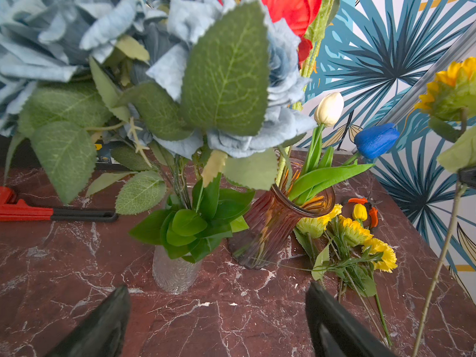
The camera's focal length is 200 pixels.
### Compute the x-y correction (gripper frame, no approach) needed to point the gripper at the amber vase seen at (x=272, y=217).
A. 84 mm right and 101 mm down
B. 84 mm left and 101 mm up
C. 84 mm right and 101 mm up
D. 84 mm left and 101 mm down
A.

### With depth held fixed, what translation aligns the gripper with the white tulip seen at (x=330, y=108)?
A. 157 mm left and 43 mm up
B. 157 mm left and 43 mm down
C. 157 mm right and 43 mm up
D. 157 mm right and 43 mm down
C.

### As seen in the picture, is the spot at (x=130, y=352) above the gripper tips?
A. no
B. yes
A.

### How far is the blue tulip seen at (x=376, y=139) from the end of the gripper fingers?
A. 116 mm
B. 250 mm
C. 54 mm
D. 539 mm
B.

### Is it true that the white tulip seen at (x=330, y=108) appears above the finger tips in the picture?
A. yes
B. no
A.

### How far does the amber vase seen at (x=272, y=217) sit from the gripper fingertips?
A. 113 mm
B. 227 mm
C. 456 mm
B.

